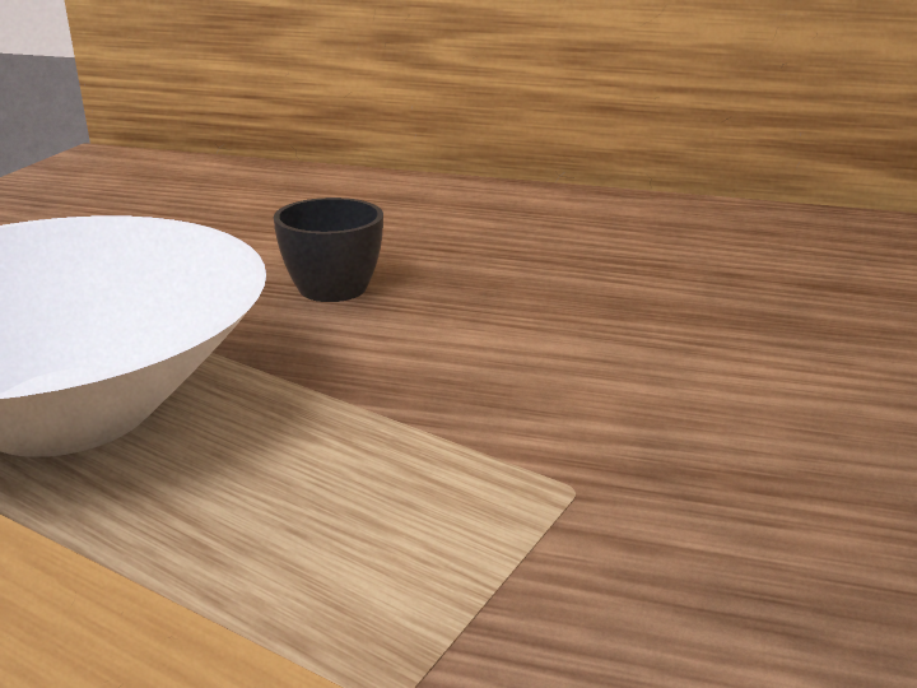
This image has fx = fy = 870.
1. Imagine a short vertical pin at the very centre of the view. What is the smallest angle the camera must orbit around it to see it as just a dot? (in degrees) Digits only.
62
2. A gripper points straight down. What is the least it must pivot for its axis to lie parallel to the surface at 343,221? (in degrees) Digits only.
8
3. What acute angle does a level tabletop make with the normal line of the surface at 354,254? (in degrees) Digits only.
8
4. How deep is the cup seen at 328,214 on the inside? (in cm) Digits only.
4.7
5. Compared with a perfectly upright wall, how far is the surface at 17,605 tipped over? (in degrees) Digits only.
90
